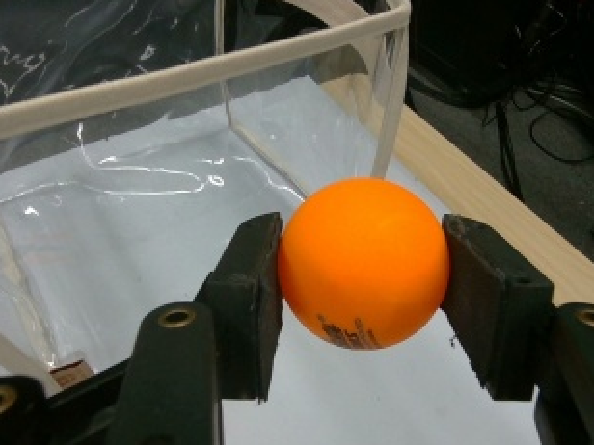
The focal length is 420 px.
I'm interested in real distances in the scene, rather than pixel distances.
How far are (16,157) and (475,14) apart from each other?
4.704ft

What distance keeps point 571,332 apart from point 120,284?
33.2cm

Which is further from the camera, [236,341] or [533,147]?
[533,147]

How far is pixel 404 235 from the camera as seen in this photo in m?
0.07

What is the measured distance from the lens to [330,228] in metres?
0.08

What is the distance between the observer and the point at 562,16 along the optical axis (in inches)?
58.48

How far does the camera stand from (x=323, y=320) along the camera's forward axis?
75 mm

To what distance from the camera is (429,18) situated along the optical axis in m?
1.47

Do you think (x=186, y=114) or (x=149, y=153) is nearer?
(x=149, y=153)

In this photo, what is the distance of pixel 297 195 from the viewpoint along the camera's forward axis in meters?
0.40

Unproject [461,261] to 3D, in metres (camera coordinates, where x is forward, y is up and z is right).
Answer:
(0.079, -0.007, 0.032)

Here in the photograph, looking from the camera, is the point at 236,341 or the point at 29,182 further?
the point at 29,182

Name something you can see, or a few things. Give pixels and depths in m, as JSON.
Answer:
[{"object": "orange ball", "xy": [363, 262], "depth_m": 0.071}]

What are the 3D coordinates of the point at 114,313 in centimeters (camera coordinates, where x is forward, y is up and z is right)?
(32.4, -6.8, -13.6)

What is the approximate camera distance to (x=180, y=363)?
0.189 feet

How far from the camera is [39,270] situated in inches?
13.40

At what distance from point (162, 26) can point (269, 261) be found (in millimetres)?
300

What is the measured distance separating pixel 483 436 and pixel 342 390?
0.10 metres
